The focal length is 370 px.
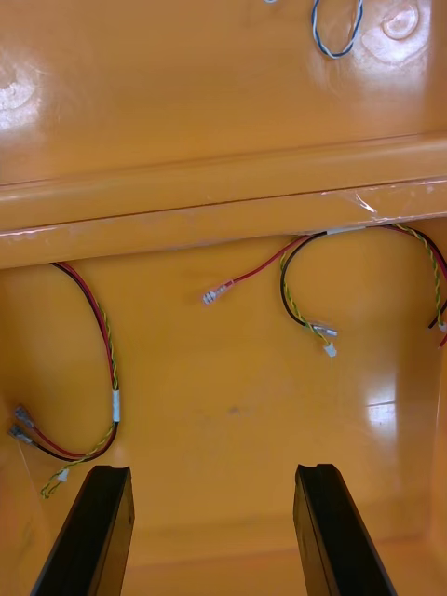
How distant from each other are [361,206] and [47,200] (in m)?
0.128

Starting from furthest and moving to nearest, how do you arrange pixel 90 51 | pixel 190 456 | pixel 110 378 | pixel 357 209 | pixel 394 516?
pixel 394 516 > pixel 190 456 > pixel 110 378 > pixel 90 51 > pixel 357 209

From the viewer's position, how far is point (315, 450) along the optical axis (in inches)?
10.57

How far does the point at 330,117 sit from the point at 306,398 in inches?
6.95

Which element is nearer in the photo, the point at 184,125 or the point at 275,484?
the point at 184,125

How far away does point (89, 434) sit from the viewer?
0.256 m

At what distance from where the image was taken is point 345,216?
15.2 cm

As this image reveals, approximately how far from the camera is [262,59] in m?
0.189

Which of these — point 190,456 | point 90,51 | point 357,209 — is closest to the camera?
point 357,209

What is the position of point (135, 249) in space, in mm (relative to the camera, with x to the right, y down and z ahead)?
(-33, -20, 154)

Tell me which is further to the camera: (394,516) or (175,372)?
(394,516)

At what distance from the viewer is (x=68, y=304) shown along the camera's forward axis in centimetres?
22.5

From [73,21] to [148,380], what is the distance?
20.4 cm

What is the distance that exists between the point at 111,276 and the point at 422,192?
0.167 m

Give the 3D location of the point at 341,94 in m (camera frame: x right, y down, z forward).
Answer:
(0.068, -0.109, 0.196)

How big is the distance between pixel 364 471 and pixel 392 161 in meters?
0.233

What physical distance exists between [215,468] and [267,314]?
0.413 feet

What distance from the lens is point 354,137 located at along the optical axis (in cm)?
20.3

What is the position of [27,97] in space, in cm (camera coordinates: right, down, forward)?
(-9.8, -10.5, 19.0)

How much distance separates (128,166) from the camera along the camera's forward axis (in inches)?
7.96

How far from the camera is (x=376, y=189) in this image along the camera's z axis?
5.85 inches

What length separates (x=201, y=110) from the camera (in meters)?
0.195
